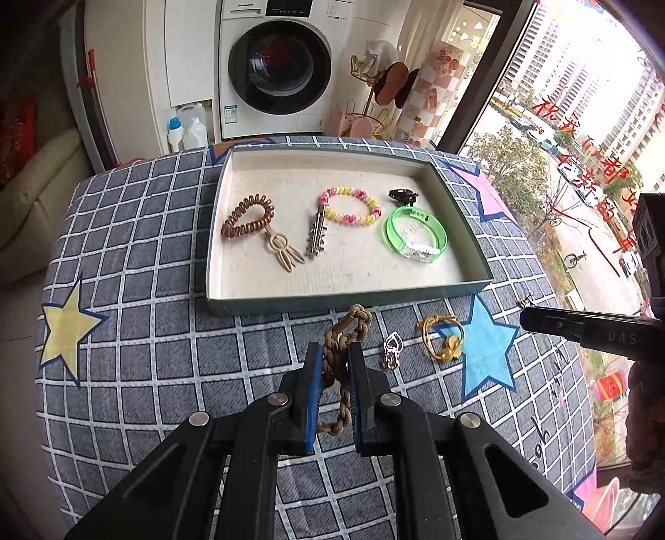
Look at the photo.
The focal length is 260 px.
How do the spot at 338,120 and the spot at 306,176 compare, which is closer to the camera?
spot at 306,176
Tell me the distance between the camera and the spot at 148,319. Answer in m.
0.193
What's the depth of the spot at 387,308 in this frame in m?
0.248
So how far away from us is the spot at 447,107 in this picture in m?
0.822
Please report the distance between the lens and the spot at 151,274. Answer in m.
0.214
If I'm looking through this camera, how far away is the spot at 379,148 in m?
0.385
